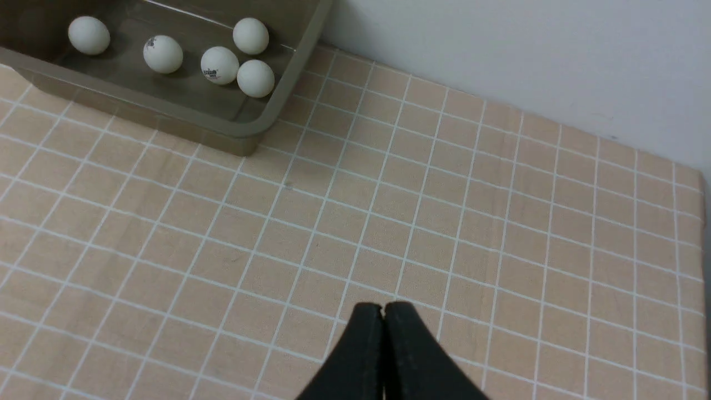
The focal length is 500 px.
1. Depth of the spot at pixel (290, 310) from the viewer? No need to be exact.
Depth: 46 cm.
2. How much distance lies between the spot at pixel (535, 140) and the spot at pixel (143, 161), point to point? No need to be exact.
It's about 44 cm.
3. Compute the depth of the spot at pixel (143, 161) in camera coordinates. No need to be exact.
Roughly 51 cm from the viewpoint.
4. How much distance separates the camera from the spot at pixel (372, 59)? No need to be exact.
63 cm.
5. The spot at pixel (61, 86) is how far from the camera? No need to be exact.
Estimated at 50 cm.
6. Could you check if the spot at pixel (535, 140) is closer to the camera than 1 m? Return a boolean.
True
